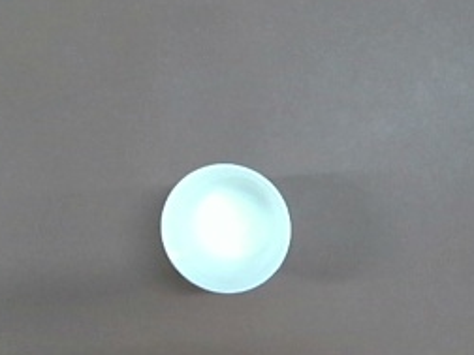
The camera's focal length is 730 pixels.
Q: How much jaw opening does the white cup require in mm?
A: It's about 77 mm across.
